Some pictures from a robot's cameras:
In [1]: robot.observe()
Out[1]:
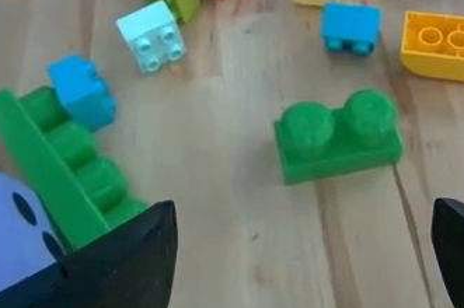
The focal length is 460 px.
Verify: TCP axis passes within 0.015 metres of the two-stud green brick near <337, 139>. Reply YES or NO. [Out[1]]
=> NO
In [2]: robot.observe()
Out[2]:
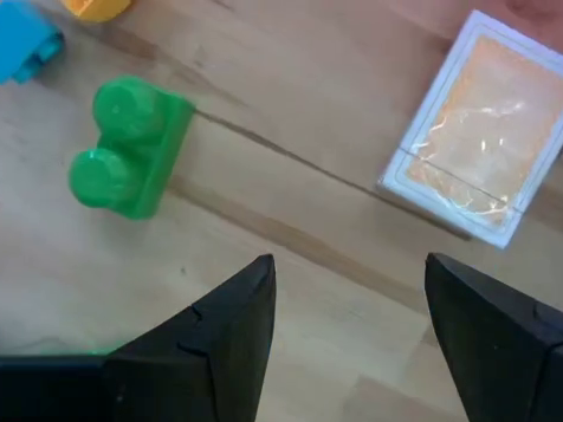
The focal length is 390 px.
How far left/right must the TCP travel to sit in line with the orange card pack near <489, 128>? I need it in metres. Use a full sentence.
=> The TCP must translate sideways to align with the orange card pack near <489, 128>, by 0.065 metres to the right.
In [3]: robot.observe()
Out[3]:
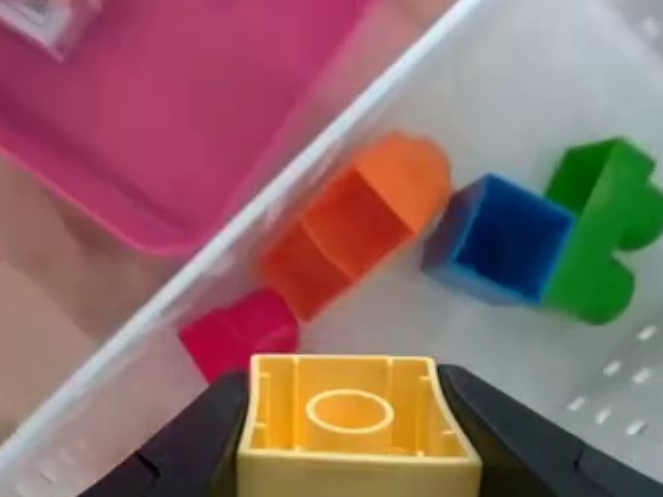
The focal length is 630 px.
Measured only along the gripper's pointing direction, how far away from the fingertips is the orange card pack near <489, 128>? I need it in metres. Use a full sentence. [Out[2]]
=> Along the tool axis, the orange card pack near <489, 128> sits beyond the tool tip by 0.081 metres.
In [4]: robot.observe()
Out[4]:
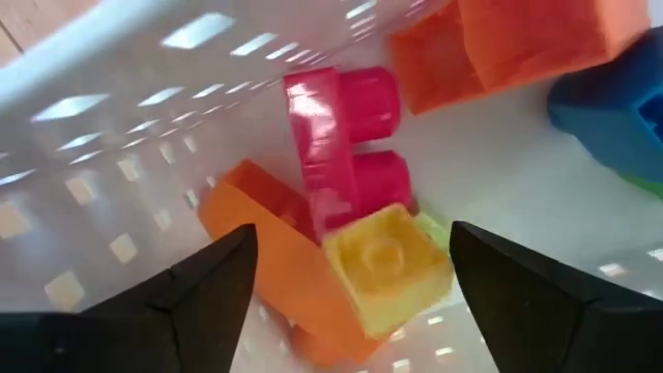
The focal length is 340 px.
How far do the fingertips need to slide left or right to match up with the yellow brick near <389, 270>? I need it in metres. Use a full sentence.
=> The lateral move that lines the hand up with the yellow brick near <389, 270> is 0.008 metres to the right.
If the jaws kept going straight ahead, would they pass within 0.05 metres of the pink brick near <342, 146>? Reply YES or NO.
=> YES
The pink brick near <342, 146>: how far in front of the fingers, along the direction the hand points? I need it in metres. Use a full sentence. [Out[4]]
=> The gripper's remaining advance to be level with the pink brick near <342, 146> is 0.015 metres.
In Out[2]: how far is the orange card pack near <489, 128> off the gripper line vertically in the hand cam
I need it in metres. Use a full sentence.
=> Aligning the fingers with the orange card pack near <489, 128>, as seen in the wrist camera, takes a vertical move of 0.030 metres up.
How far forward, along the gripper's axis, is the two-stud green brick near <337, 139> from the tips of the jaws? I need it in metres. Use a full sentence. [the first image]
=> The two-stud green brick near <337, 139> lies ahead of the gripper tips, along the gripper axis, by 0.123 metres.
